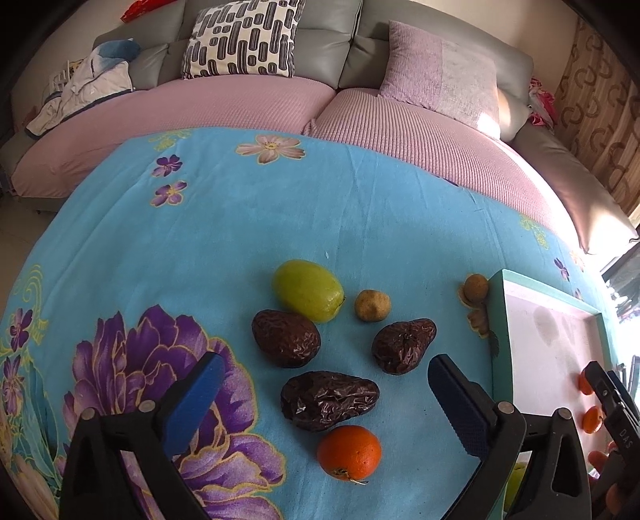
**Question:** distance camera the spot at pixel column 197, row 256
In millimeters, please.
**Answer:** Estimated at 178 mm.

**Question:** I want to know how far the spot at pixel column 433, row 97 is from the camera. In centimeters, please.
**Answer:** About 48.3 cm.

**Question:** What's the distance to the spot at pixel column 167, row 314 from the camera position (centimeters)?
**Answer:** I'd say 14.9 cm.

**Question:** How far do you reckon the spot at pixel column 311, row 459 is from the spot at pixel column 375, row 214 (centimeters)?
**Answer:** Around 21.7 cm.

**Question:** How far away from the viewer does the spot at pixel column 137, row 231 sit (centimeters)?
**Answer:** 17.9 cm, roughly.

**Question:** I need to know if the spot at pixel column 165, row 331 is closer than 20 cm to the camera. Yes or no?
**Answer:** yes

